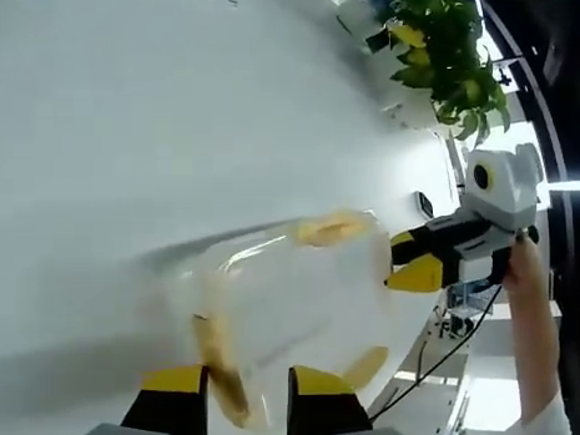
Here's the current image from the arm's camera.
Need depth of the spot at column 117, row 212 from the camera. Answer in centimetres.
About 13.4 cm
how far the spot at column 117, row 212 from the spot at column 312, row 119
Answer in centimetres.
About 23.7 cm
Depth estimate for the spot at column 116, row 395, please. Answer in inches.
About 4.2 in
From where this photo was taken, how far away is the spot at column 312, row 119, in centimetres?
About 29.7 cm
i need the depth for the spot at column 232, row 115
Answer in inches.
About 8.3 in
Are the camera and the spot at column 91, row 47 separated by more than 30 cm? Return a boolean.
False
